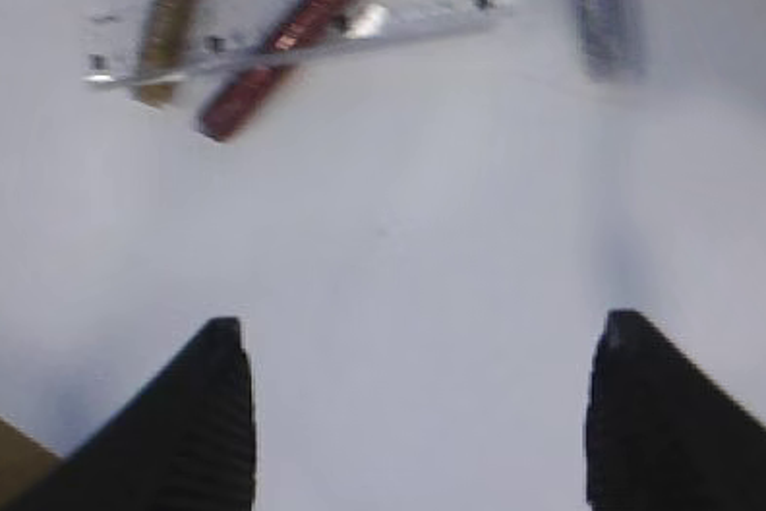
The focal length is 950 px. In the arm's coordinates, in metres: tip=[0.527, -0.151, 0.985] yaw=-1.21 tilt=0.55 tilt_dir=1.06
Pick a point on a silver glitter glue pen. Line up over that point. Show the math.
Silver glitter glue pen: at (606, 37)
Spot straight below the gripper: (624, 212)
Offset right in the picture ~ -0.004 m
Offset up in the picture ~ 0.054 m
Picture right, in the arm's axes = (cos(yaw), sin(yaw)) = (cos(-1.21), sin(-1.21)) = (0.353, -0.936)
Picture up, in the arm's axes = (-sin(yaw), cos(yaw)) = (0.936, 0.353)
Move = offset right * picture right + offset up * picture up = -0.004 * (0.353, -0.936) + 0.054 * (0.936, 0.353) = (0.049, 0.023) m
Target = tip + move = (0.527, -0.151) + (0.049, 0.023) = (0.576, -0.128) m
Distance to move = sqrt(0.049**2 + 0.023**2) = 0.054 m
Already lined up (within 0.02 m)? 0.054 >= 0.02, so no
